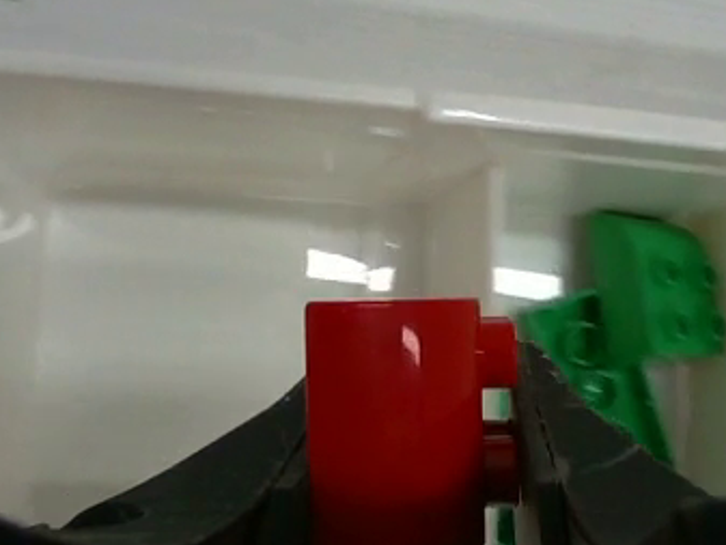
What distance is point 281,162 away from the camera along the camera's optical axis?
216mm

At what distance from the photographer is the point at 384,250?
0.848 feet

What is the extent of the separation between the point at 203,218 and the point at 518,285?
0.096 meters

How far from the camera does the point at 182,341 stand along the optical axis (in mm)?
251

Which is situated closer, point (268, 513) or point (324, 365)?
point (268, 513)

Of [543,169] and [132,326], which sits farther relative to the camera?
[132,326]

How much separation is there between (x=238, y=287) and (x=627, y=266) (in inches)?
4.47

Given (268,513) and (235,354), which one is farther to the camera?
(235,354)

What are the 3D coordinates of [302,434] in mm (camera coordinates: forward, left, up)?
(102, 7, -19)

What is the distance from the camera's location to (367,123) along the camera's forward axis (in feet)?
0.590

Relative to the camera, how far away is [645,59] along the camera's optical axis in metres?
0.277

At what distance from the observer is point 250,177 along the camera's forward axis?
0.763 feet

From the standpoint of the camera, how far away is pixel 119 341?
0.249 meters

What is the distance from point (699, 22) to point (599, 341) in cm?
12.3

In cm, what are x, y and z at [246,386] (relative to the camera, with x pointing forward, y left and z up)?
(25.2, 3.3, -3.3)

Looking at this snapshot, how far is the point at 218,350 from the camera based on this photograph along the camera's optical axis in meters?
0.252

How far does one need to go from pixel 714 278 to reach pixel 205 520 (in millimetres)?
205
